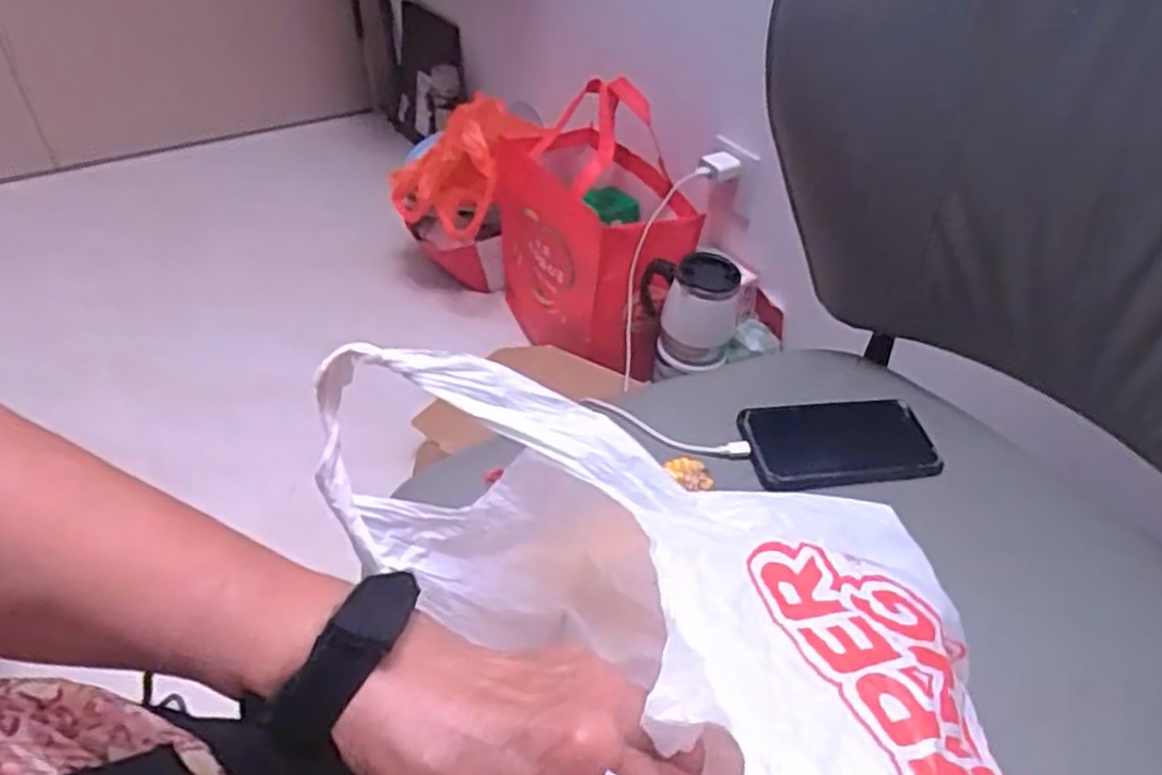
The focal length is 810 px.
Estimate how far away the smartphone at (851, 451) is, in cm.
56.2
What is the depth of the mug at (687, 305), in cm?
111.6
